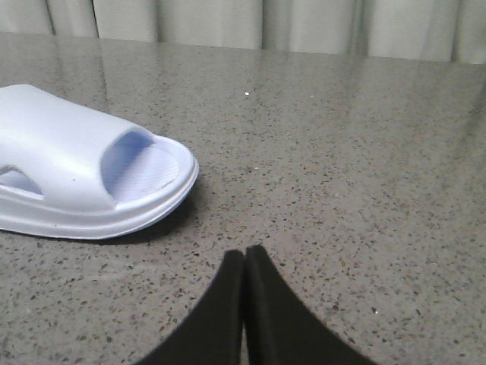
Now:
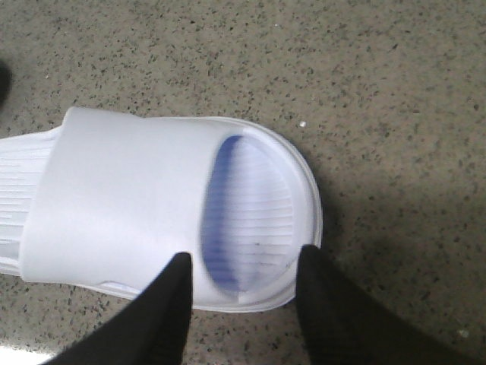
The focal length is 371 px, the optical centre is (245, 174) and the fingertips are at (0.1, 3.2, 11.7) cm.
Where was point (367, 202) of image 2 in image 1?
[229, 198]
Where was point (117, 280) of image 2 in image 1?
[19, 167]
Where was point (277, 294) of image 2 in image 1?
[149, 205]
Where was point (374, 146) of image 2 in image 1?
[241, 175]
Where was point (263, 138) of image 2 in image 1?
[170, 141]
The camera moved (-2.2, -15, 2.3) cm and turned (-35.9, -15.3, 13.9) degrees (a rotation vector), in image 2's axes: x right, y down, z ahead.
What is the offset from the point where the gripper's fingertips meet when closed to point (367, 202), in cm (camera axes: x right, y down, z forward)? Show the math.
Same point in image 1: (229, 198)
Lens distortion: small
Without the rotation = (229, 198) rotated by (35.9, 15.3, -13.9) degrees = (313, -72)
Shift in y = -72 − 202 = -274 px
Pixels from centre = -72 − 174 = -246 px
Depth = (focal length × move down − pixels from centre × move ahead) ÷ shift = (371 × (-15) − (-246) × 2.3) ÷ (-274) = (-5565 − (-565.8)) ÷ (-274) = -4999.2 ÷ (-274) = 18.2 cm
Right of the camera = (x − centre x) × depth ÷ focal length = (367 − 245) × 18.2 ÷ 371 = 6.0 cm
Down from the camera = (y − centre y) × depth ÷ focal length = (202 − 174) × 18.2 ÷ 371 = 1.4 cm
From the fingertips = (right, down, depth) − fingertips = (6.0, 1.4, 18.2) − (0.1, 3.2, 11.7) = (5.9, -1.8, 6.5) cm
Would closing now pinch that exact spot? no
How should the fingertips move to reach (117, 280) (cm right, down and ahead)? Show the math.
Same point in image 1: (19, 167)
Lens distortion: small
Without the rotation = (19, 167) rotated by (35.9, 15.3, -13.9) degrees = (89, -32)
Shift in y = -32 − 280 = -312 px
Pixels from centre = -32 − 174 = -206 px
Depth = (focal length × move down − pixels from centre × move ahead) ÷ shift = (371 × (-15) − (-206) × 2.3) ÷ (-312) = (-5565 − (-473.8)) ÷ (-312) = -5091.2 ÷ (-312) = 16.3 cm
Right of the camera = (x − centre x) × depth ÷ focal length = (117 − 245) × 16.3 ÷ 371 = -5.6 cm
Down from the camera = (y − centre y) × depth ÷ focal length = (280 − 174) × 16.3 ÷ 371 = 4.7 cm
From the fingertips = (right, down, depth) − fingertips = (-5.6, 4.7, 16.3) − (0.1, 3.2, 11.7) = (-5.7, 1.5, 4.6) cm
Would closing now pinch that exact spot? no
